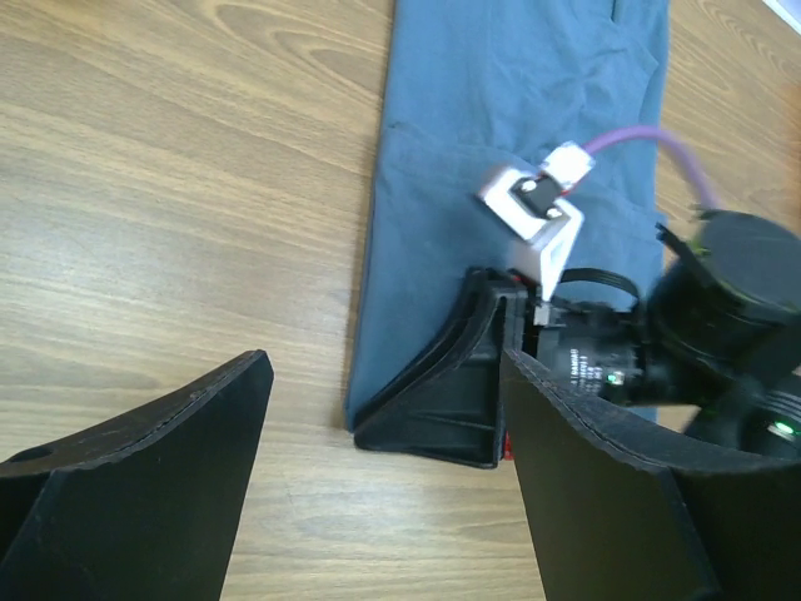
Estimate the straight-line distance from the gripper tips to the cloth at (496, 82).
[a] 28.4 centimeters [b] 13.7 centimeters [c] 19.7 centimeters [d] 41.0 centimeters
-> [a]
